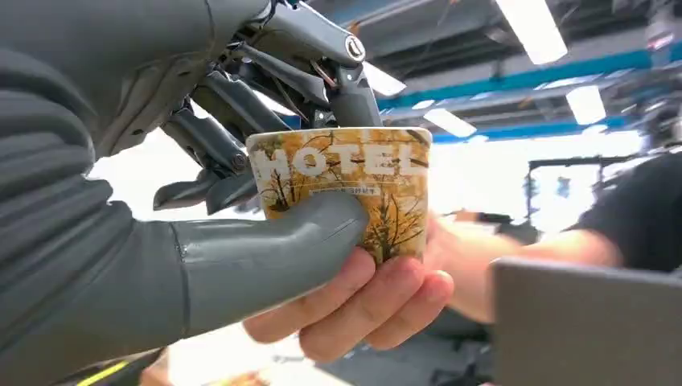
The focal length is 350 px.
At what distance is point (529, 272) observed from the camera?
0.423 feet

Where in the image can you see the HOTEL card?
(346, 189)

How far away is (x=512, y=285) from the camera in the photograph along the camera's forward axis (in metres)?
0.133
